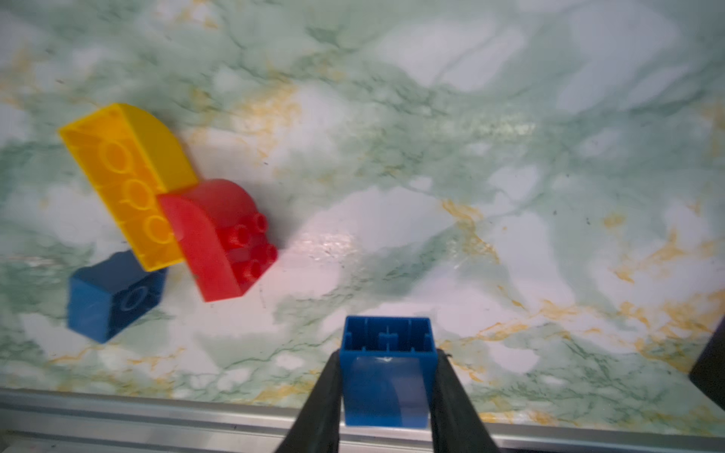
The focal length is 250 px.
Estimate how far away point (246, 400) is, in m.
0.177
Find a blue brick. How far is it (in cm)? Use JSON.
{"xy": [389, 356], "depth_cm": 8.2}
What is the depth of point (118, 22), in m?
0.110
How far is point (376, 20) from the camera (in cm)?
10.2
